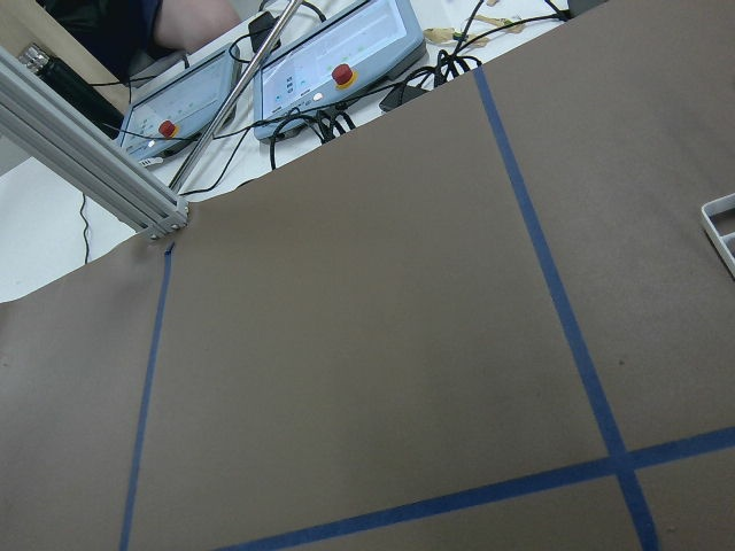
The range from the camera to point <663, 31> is 17.5 in.
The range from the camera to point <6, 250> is 45.4 in.
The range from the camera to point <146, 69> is 56.1 in.
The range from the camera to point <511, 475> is 12.7 in.
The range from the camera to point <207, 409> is 18.7 in.
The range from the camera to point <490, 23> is 28.7 in.
